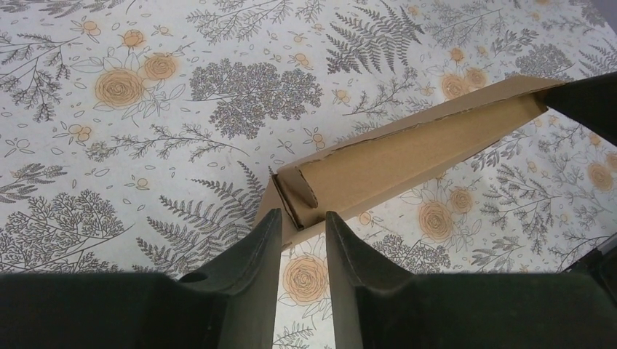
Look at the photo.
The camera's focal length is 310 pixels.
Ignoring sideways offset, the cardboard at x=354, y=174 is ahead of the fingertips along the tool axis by 23 millimeters.
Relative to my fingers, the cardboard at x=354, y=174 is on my right.
